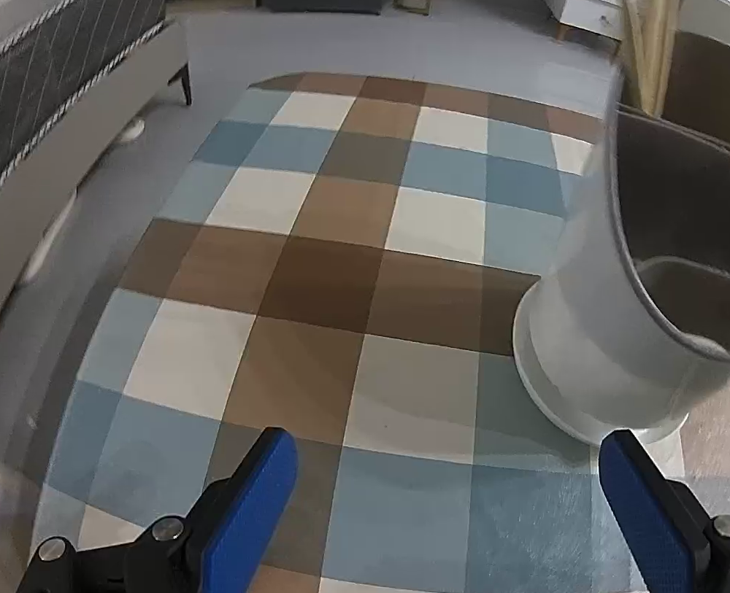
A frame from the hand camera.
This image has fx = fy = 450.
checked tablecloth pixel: [331, 290]
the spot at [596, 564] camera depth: 16 cm
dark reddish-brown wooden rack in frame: no
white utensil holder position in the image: [637, 320]
